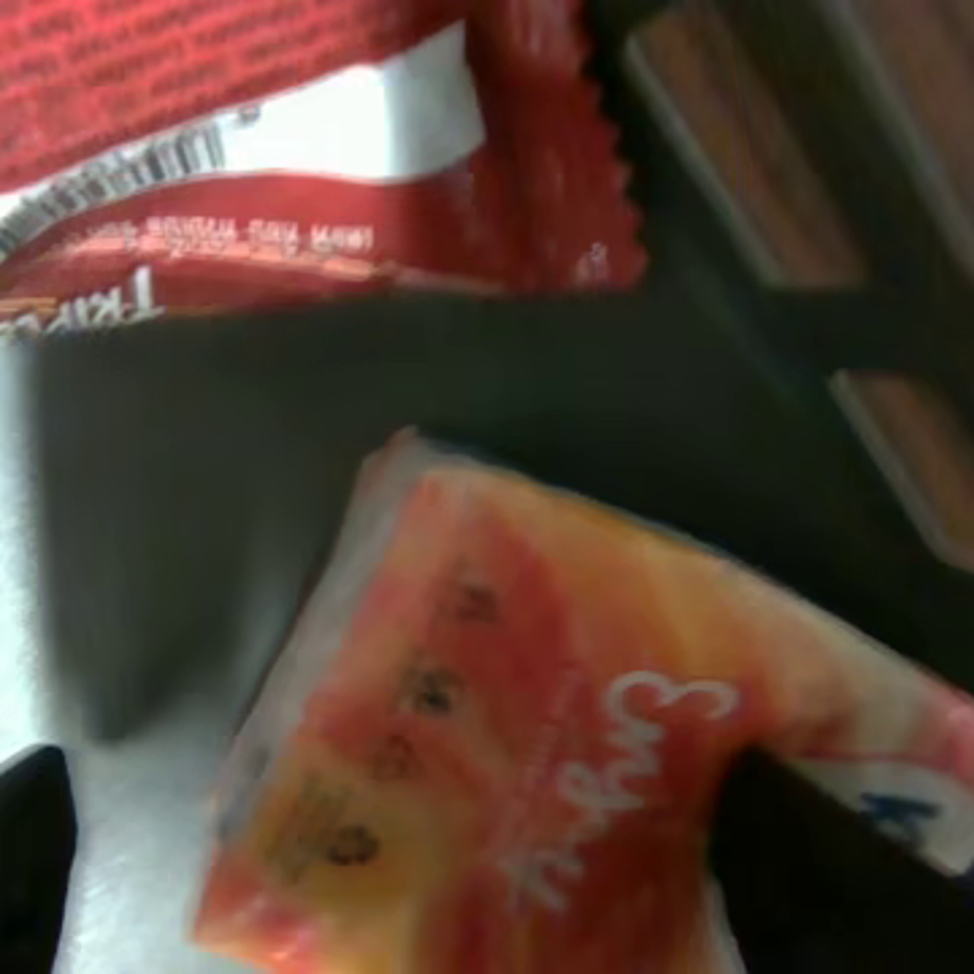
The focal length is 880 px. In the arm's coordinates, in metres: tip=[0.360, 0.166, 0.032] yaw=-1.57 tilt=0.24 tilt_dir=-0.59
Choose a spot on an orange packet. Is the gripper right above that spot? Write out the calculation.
Orange packet: at (572, 707)
Spot straight below the gripper: (380, 799)
Gap right in the image ≈ 0.017 m
Gap up in the image ≈ 0.015 m
Image right, in the arm's axes = (cos(yaw), sin(yaw)) = (cos(-1.57), sin(-1.57)) = (0.001, -1.000)
Image up, in the arm's axes = (-sin(yaw), cos(yaw)) = (1.000, 0.001)
Move = gap right * image right + gap up * image up = 0.017 * (0.001, -1.000) + 0.015 * (1.000, 0.001) = (0.015, -0.017) m
Target = tip + move = (0.360, 0.166) + (0.015, -0.017) = (0.375, 0.149) m
Distance to move = sqrt(0.015^2 + (-0.017)^2) = 0.023 m
Lined up (within 0.02 m)? 0.023 >= 0.02, so no
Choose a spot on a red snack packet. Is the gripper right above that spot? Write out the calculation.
Red snack packet: at (6, 163)
Spot straight below the gripper: (380, 799)
Gap right in the image ≈ -0.030 m
Gap up in the image ≈ 0.063 m
Image right, in the arm's axes = (cos(yaw), sin(yaw)) = (cos(-1.57), sin(-1.57)) = (0.001, -1.000)
Image up, in the arm's axes = (-sin(yaw), cos(yaw)) = (1.000, 0.001)
Move = gap right * image right + gap up * image up = -0.030 * (0.001, -1.000) + 0.063 * (1.000, 0.001) = (0.063, 0.030) m
Target = tip + move = (0.360, 0.166) + (0.063, 0.030) = (0.423, 0.196) m
Distance to move = sqrt(0.063^2 + 0.030^2) = 0.070 m
Lined up (within 0.02 m)? 0.070 >= 0.02, so no
